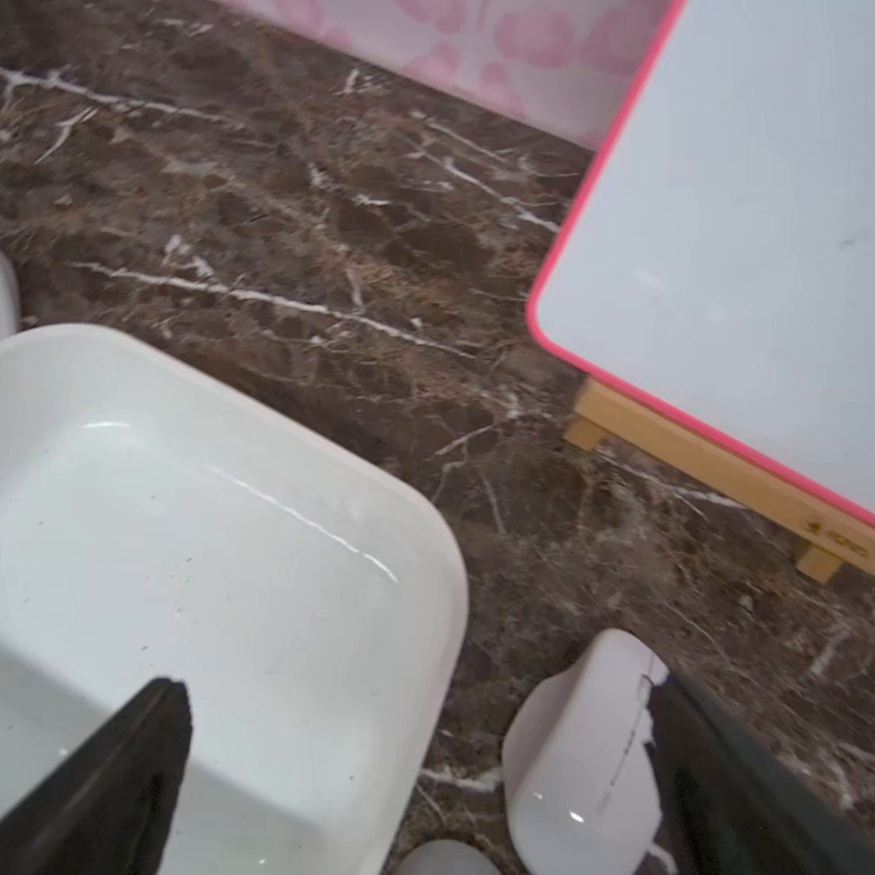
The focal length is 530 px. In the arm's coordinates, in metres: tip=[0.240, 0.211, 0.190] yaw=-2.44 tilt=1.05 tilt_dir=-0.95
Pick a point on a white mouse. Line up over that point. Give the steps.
White mouse: at (569, 750)
Going straight down, the gripper lands at: (360, 748)
Offset right in the image ~ 0.091 m
Offset up in the image ~ 0.001 m
Image right, in the arm's axes = (cos(yaw), sin(yaw)) = (cos(-2.44), sin(-2.44)) = (-0.764, -0.645)
Image up, in the arm's axes = (-sin(yaw), cos(yaw)) = (0.645, -0.764)
Move = offset right * image right + offset up * image up = 0.091 * (-0.764, -0.645) + 0.001 * (0.645, -0.764) = (-0.069, -0.059) m
New position = tip + move = (0.240, 0.211) + (-0.069, -0.059) = (0.171, 0.152) m
Distance to move = sqrt((-0.069)**2 + (-0.059)**2) = 0.091 m
Lined up already (within 0.02 m)? 0.091 >= 0.02, so no
